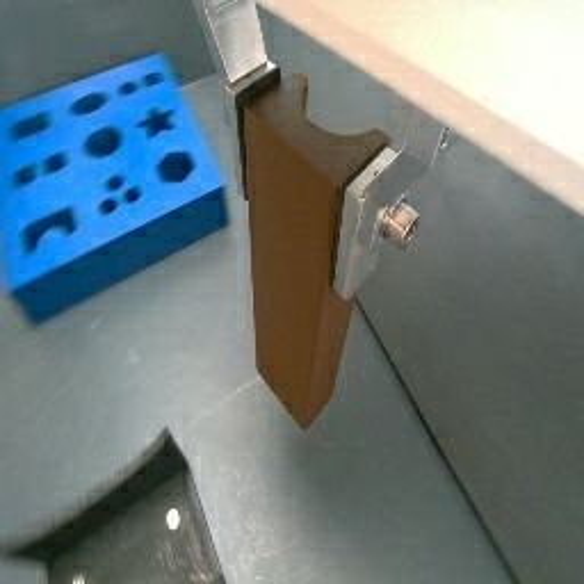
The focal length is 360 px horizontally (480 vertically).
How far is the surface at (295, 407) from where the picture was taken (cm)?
about 21.5 cm
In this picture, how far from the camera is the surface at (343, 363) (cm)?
about 36.3 cm
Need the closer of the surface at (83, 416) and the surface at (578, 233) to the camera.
the surface at (578, 233)
